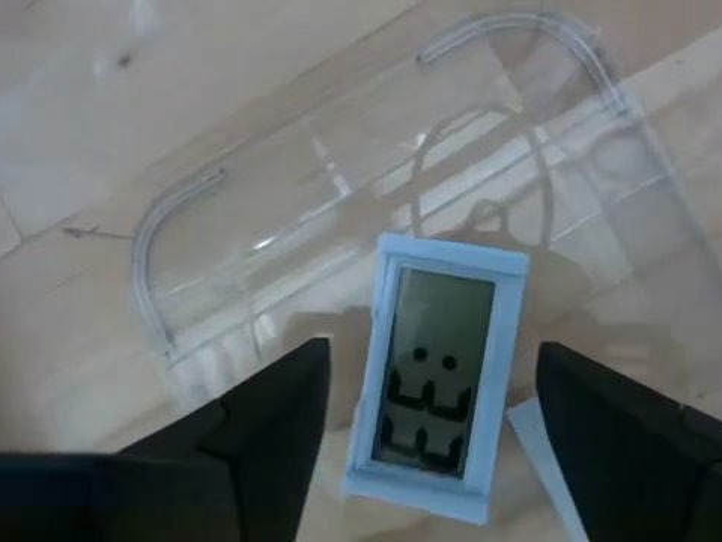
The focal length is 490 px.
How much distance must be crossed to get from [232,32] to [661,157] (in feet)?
0.407

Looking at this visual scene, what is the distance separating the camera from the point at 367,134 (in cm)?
13.6

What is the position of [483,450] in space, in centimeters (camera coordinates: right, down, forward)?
(3.0, 4.4, 11.7)

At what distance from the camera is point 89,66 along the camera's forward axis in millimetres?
152

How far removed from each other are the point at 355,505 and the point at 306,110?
0.368ft

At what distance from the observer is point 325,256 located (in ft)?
0.454

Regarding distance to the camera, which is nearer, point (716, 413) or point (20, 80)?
point (716, 413)

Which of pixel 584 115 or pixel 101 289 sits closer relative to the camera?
pixel 584 115

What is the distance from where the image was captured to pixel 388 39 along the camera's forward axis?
5.34 inches

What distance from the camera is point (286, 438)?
0.077 meters

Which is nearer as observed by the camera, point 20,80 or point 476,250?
point 476,250

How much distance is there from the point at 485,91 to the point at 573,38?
27 millimetres

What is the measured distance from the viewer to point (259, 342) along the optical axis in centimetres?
14.1

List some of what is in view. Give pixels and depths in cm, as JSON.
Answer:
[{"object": "small screen", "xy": [433, 377], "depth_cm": 12.3}]

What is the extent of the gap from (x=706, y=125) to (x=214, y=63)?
136mm

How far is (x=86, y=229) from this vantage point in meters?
0.152

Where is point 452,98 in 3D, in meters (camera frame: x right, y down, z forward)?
(0.025, -0.047, 0.132)

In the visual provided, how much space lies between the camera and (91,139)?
152 mm
